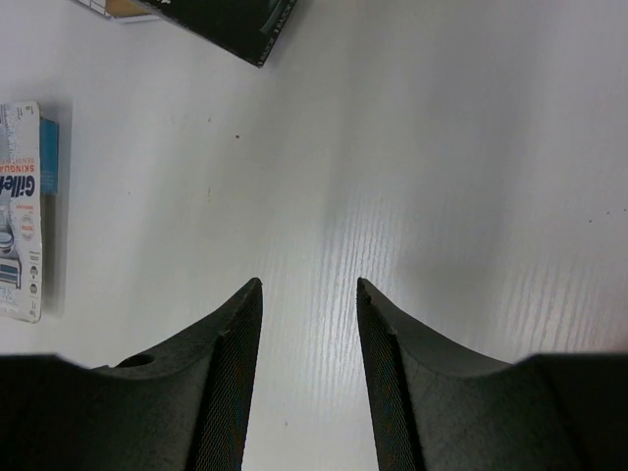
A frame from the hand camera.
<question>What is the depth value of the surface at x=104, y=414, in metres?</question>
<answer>0.043 metres</answer>
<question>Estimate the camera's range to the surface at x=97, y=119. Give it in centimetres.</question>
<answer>33.2 centimetres</answer>
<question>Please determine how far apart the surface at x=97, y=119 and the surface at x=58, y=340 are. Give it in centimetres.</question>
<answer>20.9 centimetres</answer>
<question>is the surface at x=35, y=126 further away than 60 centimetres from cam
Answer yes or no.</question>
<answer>no</answer>
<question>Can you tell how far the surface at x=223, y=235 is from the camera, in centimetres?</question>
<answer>27.3 centimetres</answer>
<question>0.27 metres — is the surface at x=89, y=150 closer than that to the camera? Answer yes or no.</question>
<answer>no</answer>
